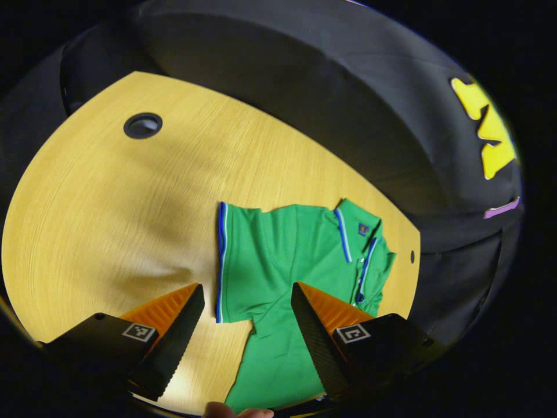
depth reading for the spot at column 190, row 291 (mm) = 117
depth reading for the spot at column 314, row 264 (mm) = 253
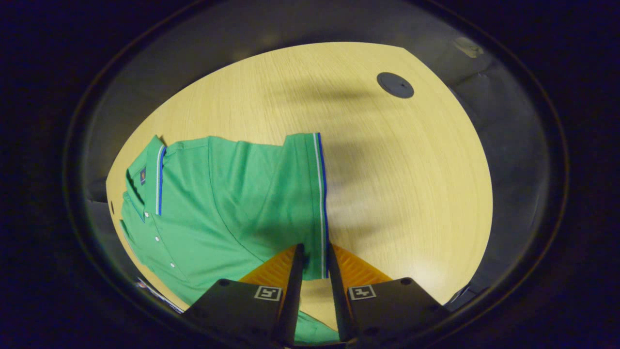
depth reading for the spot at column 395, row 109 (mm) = 138
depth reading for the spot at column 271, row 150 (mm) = 139
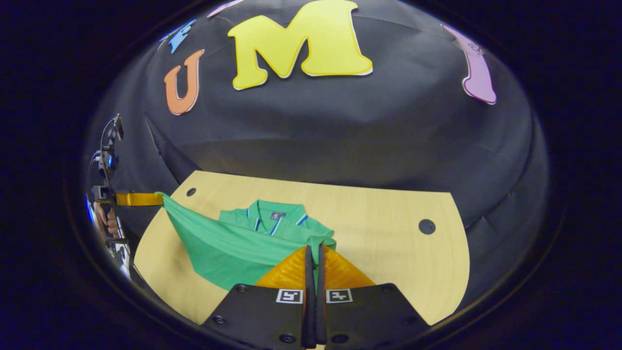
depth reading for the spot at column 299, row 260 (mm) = 110
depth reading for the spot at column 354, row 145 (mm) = 373
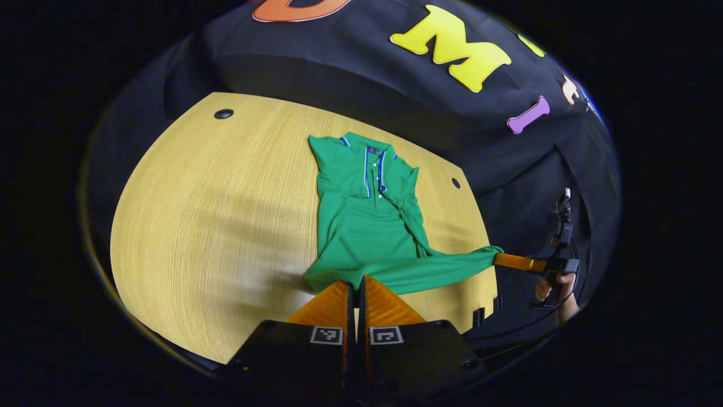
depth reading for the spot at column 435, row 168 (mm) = 607
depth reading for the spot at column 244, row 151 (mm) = 291
